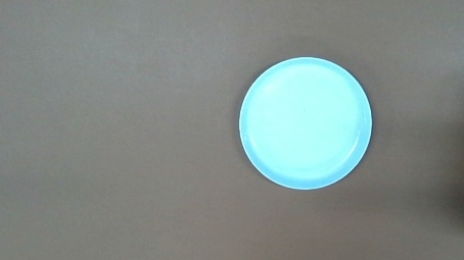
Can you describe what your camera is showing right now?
A light blue round plate sits right of centre on a plain grey-brown surface, with a soft dark shadow near the right edge of the view.
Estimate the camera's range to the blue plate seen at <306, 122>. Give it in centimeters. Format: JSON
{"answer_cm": 56.7}
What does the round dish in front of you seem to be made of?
It seems to be made of smooth, slightly shiny plastic.
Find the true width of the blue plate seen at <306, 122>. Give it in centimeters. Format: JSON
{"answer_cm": 18.6}
